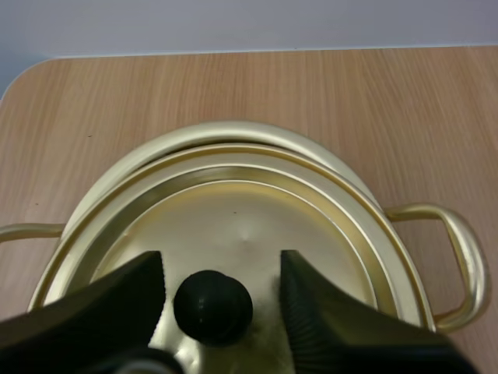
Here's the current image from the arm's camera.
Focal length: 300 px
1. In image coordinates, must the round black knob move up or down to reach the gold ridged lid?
Up
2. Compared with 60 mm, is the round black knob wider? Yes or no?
No
